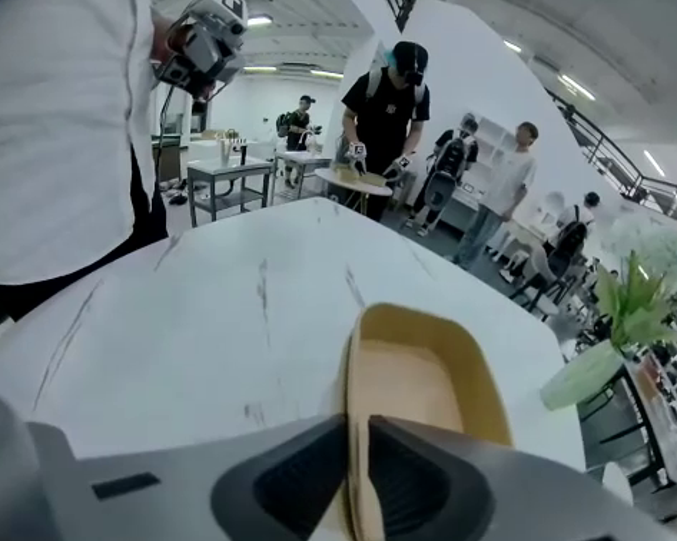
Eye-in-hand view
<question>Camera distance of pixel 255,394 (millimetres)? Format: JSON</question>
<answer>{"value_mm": 153}</answer>
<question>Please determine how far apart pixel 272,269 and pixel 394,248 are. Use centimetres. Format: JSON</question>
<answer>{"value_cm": 26.2}</answer>
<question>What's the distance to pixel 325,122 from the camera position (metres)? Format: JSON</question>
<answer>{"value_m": 2.961}</answer>
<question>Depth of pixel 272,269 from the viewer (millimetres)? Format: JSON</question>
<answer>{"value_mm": 288}</answer>
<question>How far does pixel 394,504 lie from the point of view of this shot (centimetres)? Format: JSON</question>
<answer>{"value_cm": 5.6}</answer>
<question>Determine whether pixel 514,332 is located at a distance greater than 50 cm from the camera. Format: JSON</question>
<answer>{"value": false}</answer>
